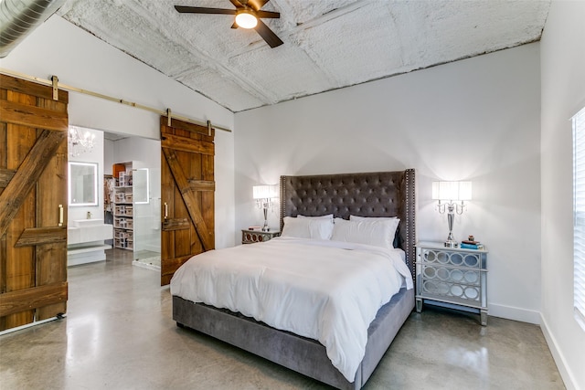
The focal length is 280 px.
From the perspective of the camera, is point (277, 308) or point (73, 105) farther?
point (73, 105)

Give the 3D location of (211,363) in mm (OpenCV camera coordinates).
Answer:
(-704, 1472, 2414)

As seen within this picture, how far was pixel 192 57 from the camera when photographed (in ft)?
13.4

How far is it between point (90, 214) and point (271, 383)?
252 inches

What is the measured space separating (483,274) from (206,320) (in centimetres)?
313

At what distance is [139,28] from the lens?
140 inches

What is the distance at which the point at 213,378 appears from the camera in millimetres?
2213

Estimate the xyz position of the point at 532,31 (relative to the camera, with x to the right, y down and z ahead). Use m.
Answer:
(2.60, -1.77, 3.01)

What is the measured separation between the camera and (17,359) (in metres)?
2.48

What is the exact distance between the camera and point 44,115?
3.20 metres

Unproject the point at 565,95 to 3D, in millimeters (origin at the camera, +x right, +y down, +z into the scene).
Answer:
(2189, -799, 2225)

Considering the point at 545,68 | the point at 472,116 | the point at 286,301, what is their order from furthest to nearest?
the point at 472,116 → the point at 545,68 → the point at 286,301

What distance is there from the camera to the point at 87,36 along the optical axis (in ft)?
12.0

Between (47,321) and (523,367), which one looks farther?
(47,321)

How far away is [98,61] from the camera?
3.78m

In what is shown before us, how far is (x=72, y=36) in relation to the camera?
3.53 m

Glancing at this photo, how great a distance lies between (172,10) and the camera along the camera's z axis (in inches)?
126

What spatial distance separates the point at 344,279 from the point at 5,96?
12.9 feet

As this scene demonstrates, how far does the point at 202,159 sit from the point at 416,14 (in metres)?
3.93

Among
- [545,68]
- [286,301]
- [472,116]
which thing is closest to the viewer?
[286,301]

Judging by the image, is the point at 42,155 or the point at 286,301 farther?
the point at 42,155

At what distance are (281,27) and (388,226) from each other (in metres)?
2.78

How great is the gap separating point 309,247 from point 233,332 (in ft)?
4.39
